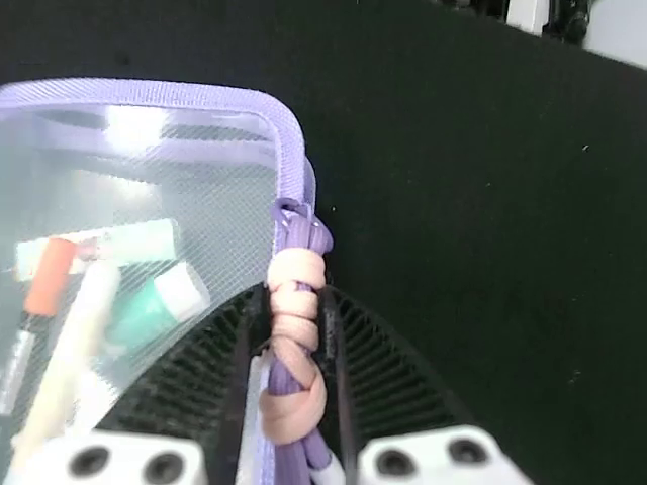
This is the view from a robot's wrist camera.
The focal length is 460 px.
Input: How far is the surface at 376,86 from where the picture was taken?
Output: approx. 225 millimeters
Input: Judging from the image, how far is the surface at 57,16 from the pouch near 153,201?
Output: approx. 109 millimeters
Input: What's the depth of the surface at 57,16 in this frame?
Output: approx. 216 millimeters
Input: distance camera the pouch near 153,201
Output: approx. 187 millimeters
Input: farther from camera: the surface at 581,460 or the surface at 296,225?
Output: the surface at 581,460
